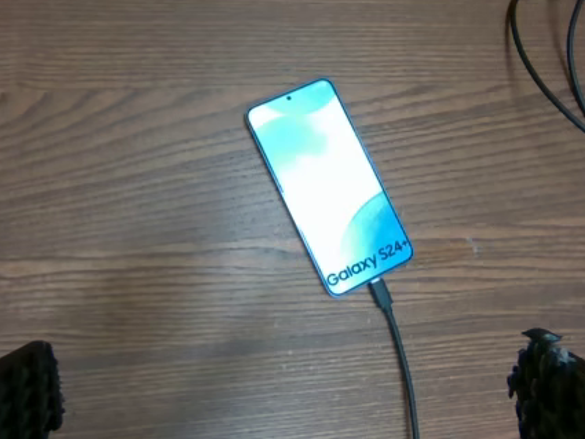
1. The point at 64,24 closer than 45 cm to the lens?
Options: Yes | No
Yes
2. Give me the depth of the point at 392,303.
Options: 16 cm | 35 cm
35 cm
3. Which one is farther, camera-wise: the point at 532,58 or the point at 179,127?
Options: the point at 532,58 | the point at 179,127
the point at 532,58
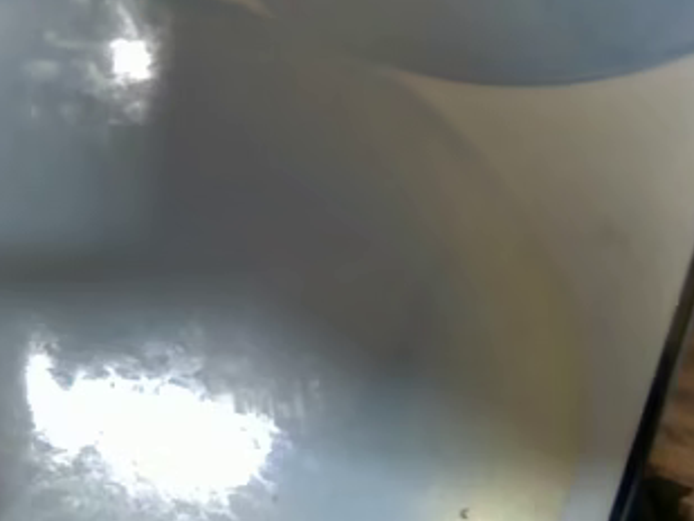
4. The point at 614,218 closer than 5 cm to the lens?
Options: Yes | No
No
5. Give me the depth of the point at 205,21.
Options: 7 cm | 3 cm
7 cm
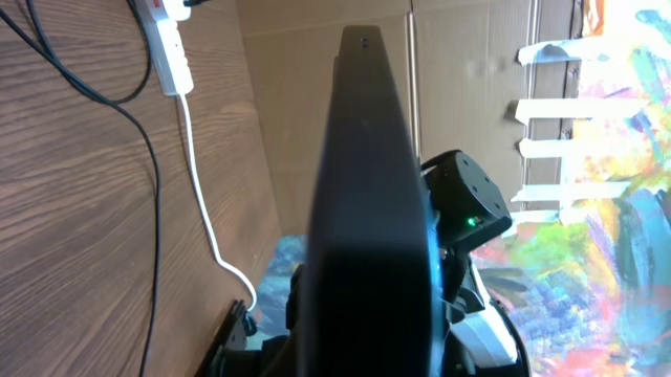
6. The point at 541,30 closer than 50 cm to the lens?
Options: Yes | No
No
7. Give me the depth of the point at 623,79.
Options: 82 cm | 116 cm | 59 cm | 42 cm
82 cm
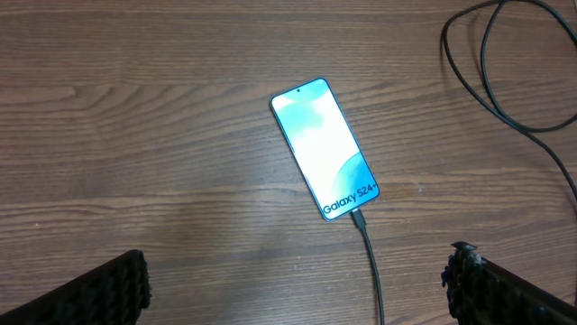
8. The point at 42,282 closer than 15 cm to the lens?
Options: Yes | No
No
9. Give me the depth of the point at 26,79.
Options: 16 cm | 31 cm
31 cm
